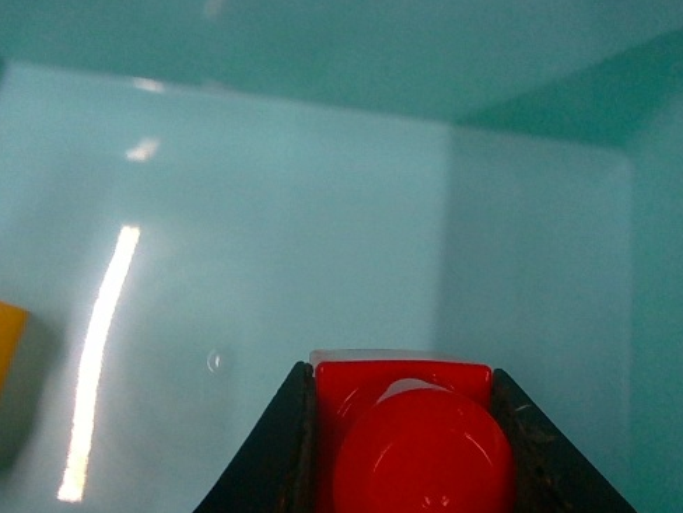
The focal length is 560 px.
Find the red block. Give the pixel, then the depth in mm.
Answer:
(417,473), 72 mm

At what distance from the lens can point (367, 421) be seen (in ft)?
0.25

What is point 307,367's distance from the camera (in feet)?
0.32

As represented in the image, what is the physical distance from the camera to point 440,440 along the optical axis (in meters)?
0.07

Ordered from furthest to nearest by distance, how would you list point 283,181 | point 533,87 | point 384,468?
point 283,181 → point 533,87 → point 384,468

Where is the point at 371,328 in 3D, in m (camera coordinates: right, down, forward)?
(0.011, 0.028, 0.219)

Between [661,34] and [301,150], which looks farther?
[301,150]

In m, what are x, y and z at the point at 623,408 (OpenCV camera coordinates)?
(0.105, 0.057, 0.208)

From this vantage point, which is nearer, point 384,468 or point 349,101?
point 384,468

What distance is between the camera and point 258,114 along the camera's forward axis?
0.786ft

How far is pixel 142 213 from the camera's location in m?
0.23

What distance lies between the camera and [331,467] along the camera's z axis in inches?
3.39

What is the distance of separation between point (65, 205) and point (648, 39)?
22.1 centimetres

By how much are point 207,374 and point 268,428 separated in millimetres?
141

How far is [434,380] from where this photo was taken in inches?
3.46

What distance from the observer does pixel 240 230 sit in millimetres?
231

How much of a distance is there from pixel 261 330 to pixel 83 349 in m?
0.07

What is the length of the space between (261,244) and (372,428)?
6.32 inches
